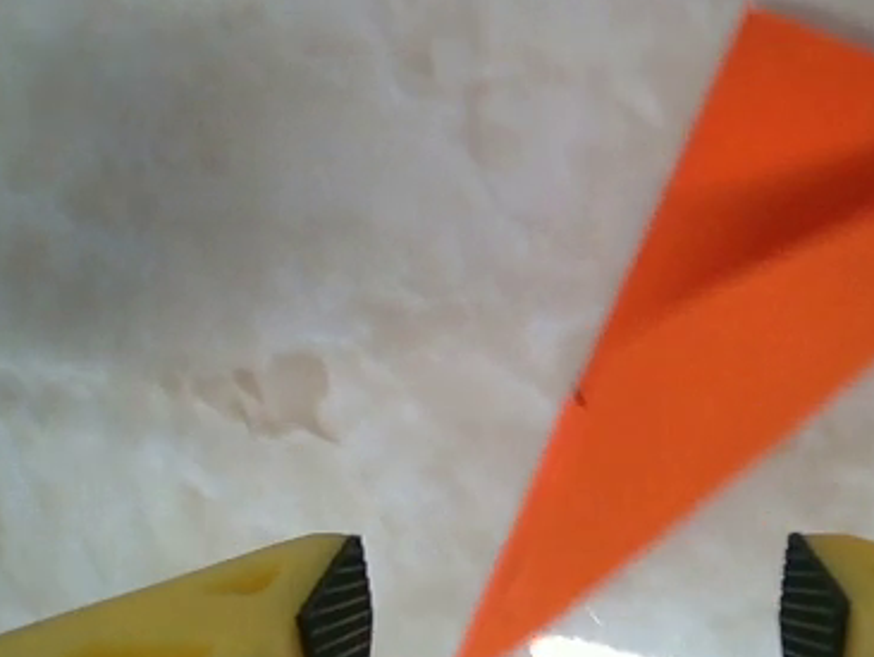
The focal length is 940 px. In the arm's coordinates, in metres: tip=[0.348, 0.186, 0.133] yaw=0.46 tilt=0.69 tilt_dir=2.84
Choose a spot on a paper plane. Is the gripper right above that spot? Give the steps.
Paper plane: at (822, 275)
Spot straight below the gripper: (868, 391)
Gap right in the picture: about -0.009 m
Gap up in the picture: about 0.025 m
Picture right, in the arm's axes = (cos(yaw), sin(yaw)) = (cos(0.46), sin(0.46)) = (0.896, 0.444)
Picture up, in the arm's axes = (-sin(yaw), cos(yaw)) = (-0.444, 0.896)
Move = gap right * picture right + gap up * picture up = -0.009 * (0.896, 0.444) + 0.025 * (-0.444, 0.896) = (-0.019, 0.018) m
New position = tip + move = (0.348, 0.186) + (-0.019, 0.018) = (0.329, 0.204) m
Length of the move = sqrt((-0.019)^2 + 0.018^2) = 0.026 m
Lined up (within 0.02 m)? 0.026 >= 0.02, so no
